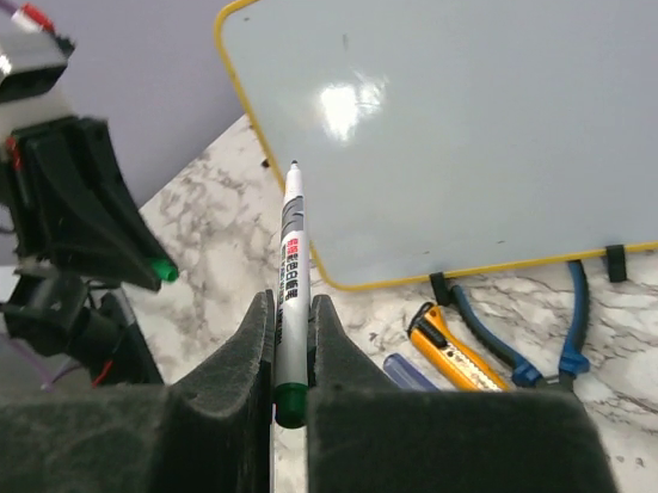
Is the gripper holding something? Yes, the gripper is holding something between its fingers.
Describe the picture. A dark gripper holds a white pen with a green end above a marble-patterned surface, with a yellow-edged whiteboard, hand tools and part of another robot arm in view.
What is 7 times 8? Seven times eight is 56.
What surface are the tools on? A white marble-patterned surface.
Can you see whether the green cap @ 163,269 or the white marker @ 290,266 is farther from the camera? The green cap
